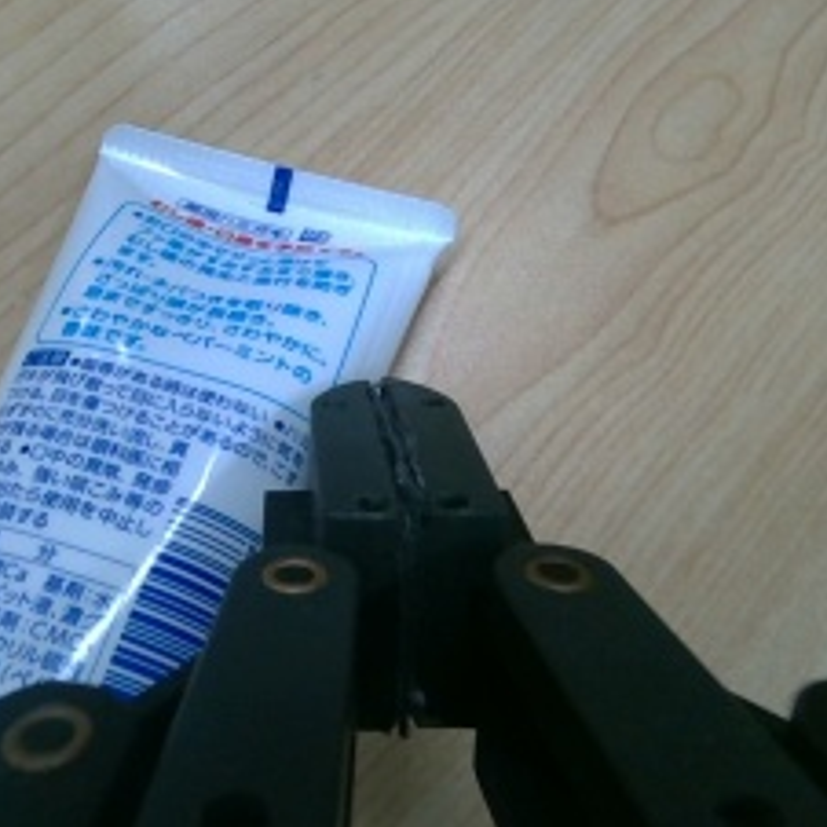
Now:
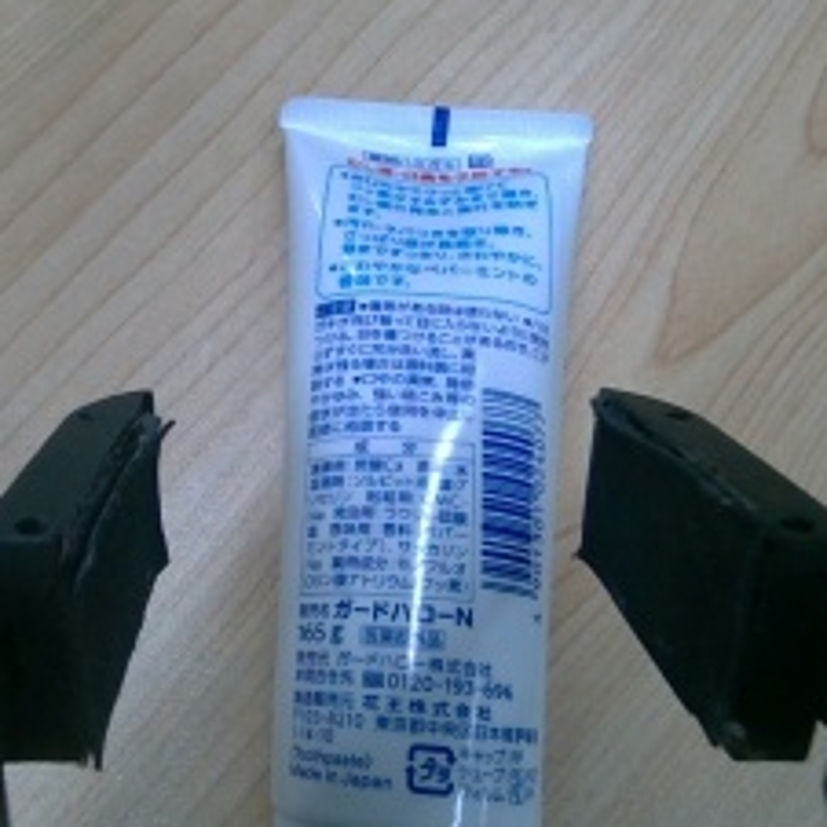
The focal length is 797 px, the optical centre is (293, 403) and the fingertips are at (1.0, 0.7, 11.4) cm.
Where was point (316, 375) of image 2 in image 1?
out of view
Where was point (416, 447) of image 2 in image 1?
[57, 554]
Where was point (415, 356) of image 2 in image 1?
[109, 436]
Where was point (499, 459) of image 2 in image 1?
[163, 596]
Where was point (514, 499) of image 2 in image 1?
[158, 655]
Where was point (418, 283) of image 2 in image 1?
[156, 349]
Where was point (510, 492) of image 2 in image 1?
[158, 644]
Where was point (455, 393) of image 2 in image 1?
[141, 495]
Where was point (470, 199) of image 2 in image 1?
[276, 271]
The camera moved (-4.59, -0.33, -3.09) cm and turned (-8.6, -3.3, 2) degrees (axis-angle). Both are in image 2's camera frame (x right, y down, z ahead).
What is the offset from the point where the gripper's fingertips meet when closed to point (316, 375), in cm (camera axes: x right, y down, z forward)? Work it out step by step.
In image 1: out of view, so can't triangulate
Depth ≈ 13.3 cm
Right of the camera = (x − centre x) × depth / focal length = (316 − 293) × 13.3 / 797 = 0.4 cm
Down from the camera = (y − centre y) × depth / focal length = (375 − 403) × 13.3 / 797 = -0.5 cm
Offset = (right, down, depth) − fingertips = (0.4, -0.5, 13.3) − (1.0, 0.7, 11.4) = (-0.6, -1.2, 1.9) cm
Would closing now pinch that exact spot? no
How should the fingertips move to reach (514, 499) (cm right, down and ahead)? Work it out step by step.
In image 1: (158, 655)
Lens distortion: small
With the camera's turn undone = (158, 655) rotated by (8.6, 3.3, -2) degrees = (215, 531)
Disparity in x = 215 − 514 = -299 px
Pixels from centre = 215 − 293 = -78 px
Depth = (focal length × move right − pixels from centre × move ahead) / disparity = (797 × (-4.59) − (-78) × (-3.09)) / (-299) = (-3658.23 − 241.02) / (-299) = -3899.25 / (-299) = 13.0 cm
Right of the camera = (x − centre x) × depth / focal length = (514 − 293) × 13.0 / 797 = 3.6 cm
Down from the camera = (y − centre y) × depth / focal length = (499 − 403) × 13.0 / 797 = 1.6 cm
Offset = (right, down, depth) − fingertips = (3.6, 1.6, 13.0) − (1.0, 0.7, 11.4) = (2.6, 0.9, 1.6) cm
Would closing now pinch that exact spot? maybe
